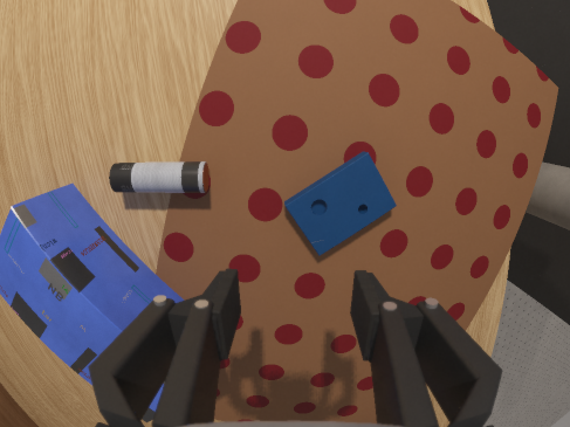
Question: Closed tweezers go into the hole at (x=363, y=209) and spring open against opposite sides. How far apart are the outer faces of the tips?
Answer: 7 millimetres

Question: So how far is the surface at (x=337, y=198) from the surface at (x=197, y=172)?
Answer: 95 millimetres

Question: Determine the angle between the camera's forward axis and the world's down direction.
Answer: 17°

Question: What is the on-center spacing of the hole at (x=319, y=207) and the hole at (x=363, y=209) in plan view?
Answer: 32 millimetres

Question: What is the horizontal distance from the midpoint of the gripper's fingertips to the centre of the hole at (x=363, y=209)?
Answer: 56 millimetres

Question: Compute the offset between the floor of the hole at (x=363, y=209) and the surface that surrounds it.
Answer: 6 millimetres

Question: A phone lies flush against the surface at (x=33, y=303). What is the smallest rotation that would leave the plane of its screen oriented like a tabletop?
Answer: 0°

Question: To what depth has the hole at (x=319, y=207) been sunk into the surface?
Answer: 5 millimetres

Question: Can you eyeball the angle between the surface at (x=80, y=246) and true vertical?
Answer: 0°

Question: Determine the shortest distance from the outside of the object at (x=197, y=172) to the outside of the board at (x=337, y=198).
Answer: 54 millimetres

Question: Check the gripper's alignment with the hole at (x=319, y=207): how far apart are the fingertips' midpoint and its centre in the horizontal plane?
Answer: 27 millimetres

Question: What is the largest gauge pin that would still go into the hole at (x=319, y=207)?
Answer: 11 millimetres

